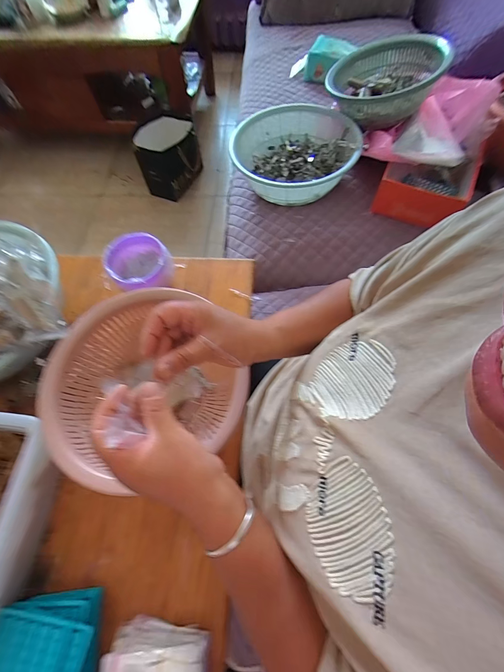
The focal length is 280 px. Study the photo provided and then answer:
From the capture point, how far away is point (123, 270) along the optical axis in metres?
0.539

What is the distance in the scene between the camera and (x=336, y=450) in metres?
0.251

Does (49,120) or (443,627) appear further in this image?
(49,120)

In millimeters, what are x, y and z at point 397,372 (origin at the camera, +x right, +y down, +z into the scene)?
(122, 30, 238)

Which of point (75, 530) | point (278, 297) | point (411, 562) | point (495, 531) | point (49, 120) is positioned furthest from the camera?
point (49, 120)

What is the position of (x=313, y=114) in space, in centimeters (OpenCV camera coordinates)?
(16.6, -59.7, 76.4)

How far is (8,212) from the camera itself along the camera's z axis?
153.6cm

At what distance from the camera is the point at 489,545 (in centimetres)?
15.1

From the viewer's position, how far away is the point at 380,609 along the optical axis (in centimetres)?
18.1

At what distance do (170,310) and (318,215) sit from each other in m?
0.602

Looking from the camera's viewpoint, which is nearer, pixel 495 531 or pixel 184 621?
pixel 495 531

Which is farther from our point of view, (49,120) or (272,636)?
(49,120)

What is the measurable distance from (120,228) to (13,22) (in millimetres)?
869

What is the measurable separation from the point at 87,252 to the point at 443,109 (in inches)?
56.82

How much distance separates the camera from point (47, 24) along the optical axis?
45.18 inches

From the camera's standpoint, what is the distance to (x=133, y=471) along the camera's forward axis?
229mm

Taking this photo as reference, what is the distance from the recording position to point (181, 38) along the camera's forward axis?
1.164 metres

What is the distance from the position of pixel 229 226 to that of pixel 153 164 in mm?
742

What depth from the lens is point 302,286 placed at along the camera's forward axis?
73.4 cm

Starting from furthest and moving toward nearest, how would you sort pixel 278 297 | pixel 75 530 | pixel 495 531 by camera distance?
pixel 278 297, pixel 75 530, pixel 495 531

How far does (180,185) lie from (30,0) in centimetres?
79.3

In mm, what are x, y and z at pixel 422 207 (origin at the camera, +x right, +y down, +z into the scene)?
(401, -303, 667)

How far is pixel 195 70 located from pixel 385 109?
1.404 m
